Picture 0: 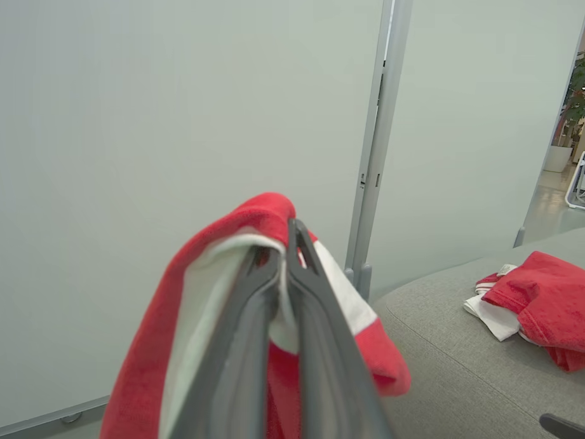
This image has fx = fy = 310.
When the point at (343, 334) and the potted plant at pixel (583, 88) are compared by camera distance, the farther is the potted plant at pixel (583, 88).
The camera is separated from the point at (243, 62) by 51.8 centimetres.
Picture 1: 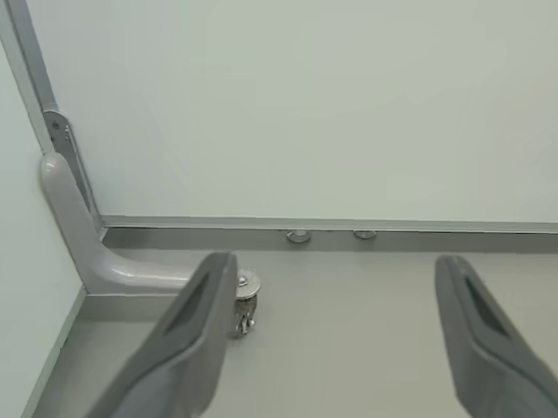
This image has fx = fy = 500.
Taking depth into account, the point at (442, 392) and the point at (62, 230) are 46.7 centimetres apart.
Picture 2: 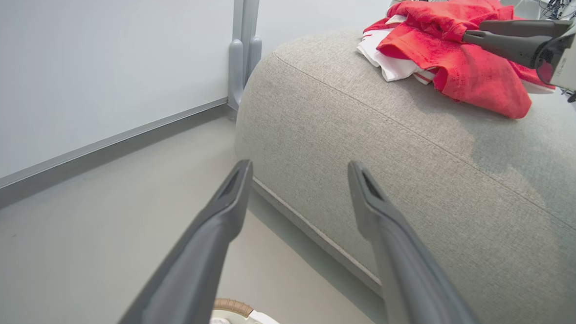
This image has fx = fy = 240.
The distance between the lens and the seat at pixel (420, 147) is 25.5 centimetres.
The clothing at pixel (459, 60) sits 24.1 centimetres from the camera.
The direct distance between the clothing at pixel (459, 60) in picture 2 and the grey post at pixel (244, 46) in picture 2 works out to 52.0 centimetres.
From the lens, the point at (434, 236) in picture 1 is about 78.9 centimetres away.
